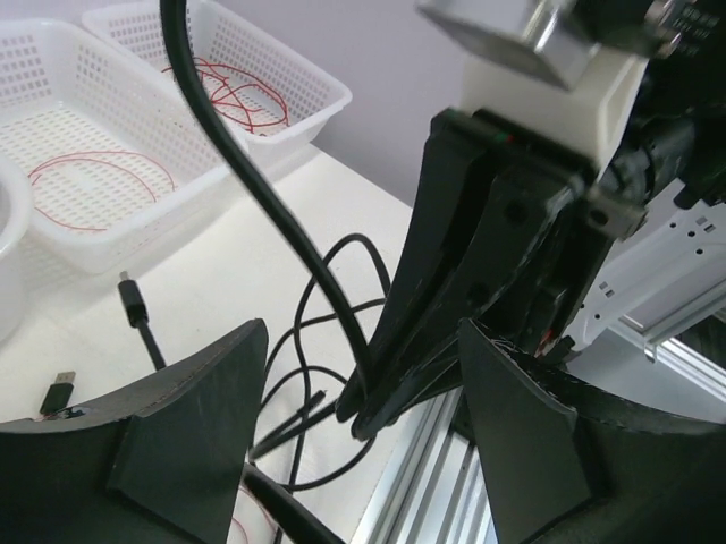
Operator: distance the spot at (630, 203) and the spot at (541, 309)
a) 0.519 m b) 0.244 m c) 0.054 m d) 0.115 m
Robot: c
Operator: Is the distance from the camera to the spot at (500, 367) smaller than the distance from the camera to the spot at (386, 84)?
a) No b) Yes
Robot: b
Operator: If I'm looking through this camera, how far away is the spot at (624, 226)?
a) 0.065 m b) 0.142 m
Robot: b
